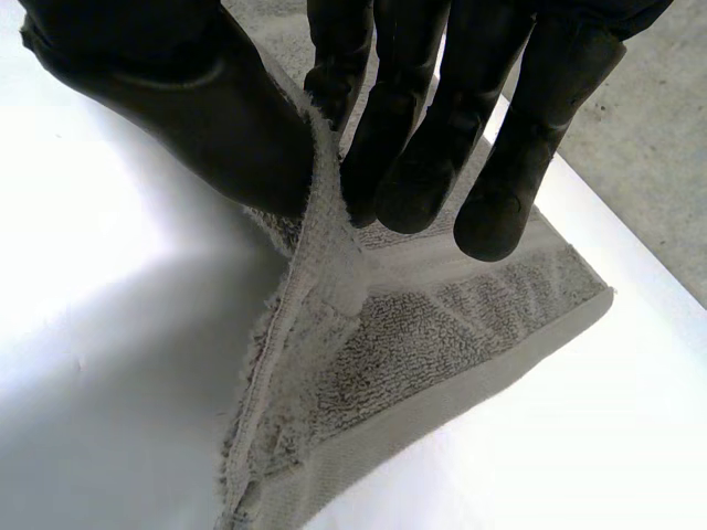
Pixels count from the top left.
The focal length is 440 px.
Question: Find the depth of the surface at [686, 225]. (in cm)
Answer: Around 55.2 cm.

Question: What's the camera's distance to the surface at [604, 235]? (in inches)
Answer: The depth is 21.4 in.

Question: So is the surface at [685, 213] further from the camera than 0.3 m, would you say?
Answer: Yes

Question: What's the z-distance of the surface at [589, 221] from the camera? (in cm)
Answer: Depth: 54.5 cm.

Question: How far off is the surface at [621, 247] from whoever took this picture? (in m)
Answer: 0.545 m from the camera.

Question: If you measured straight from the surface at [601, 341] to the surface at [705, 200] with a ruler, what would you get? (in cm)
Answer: Straight line: 28.4 cm.

